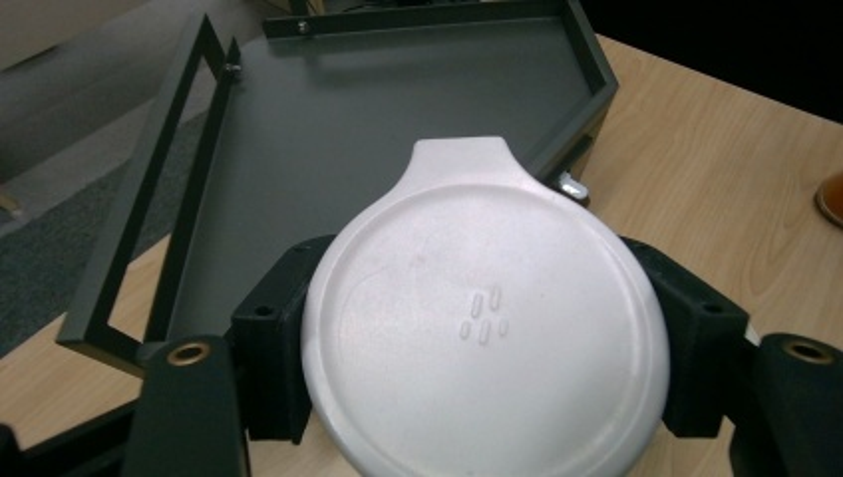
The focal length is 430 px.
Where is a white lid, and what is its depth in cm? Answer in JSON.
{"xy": [484, 340], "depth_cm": 6.5}
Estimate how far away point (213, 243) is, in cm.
24.6
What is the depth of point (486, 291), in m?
0.069
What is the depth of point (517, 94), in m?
0.308
